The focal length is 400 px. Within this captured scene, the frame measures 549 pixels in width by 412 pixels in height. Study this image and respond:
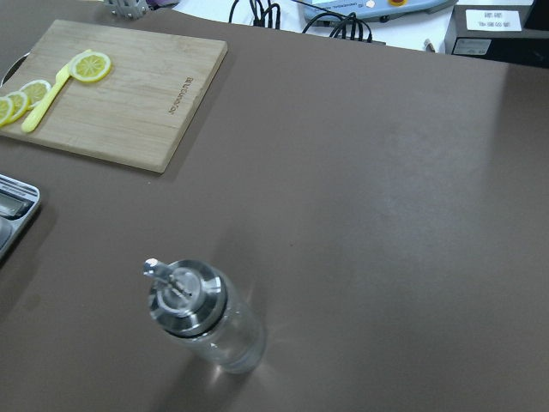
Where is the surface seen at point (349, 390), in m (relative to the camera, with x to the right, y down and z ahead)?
(0.070, 0.177, 0.376)

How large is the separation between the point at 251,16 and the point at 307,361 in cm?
67.4

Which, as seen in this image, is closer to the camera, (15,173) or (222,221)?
(222,221)

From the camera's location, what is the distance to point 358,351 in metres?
0.391

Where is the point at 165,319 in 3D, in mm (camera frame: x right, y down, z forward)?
(-73, 76, 261)

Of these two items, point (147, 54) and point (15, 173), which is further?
point (147, 54)

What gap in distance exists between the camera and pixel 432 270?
1.377ft

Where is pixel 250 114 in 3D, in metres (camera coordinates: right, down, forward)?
(-0.036, -0.126, 0.553)

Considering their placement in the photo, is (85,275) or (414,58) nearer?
(85,275)

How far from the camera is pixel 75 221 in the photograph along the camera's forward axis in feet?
1.658

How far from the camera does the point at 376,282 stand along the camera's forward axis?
16.57 inches

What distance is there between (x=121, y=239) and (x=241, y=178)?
0.165 meters

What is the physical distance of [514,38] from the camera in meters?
0.607

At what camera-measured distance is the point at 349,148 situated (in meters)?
0.505

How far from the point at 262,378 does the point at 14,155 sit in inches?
18.65

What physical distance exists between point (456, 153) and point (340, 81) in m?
0.186

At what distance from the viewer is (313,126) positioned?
0.529m

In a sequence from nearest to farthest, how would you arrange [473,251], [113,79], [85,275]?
[473,251]
[85,275]
[113,79]

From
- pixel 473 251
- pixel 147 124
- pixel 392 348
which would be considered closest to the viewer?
pixel 392 348

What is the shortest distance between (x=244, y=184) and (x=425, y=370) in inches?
11.24

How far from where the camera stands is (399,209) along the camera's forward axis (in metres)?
0.457

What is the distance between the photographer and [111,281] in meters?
0.460

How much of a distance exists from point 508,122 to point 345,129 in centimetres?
20.0
